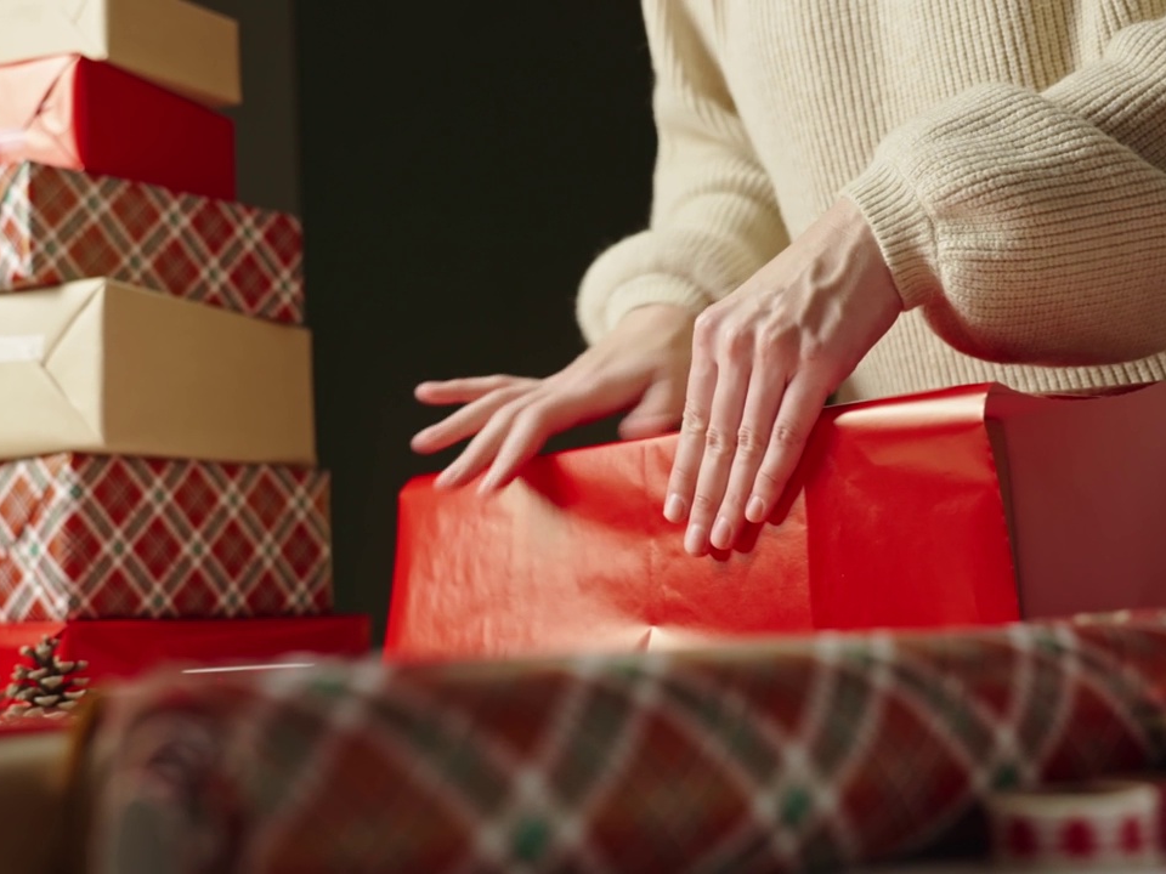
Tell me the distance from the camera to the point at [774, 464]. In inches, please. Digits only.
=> 36.0
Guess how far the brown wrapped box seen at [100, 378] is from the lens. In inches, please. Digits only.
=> 55.0
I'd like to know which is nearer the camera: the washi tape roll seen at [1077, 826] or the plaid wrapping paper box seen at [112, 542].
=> washi tape roll
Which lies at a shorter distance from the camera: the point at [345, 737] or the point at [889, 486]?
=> point at [345, 737]
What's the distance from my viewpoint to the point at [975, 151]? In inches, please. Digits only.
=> 37.3
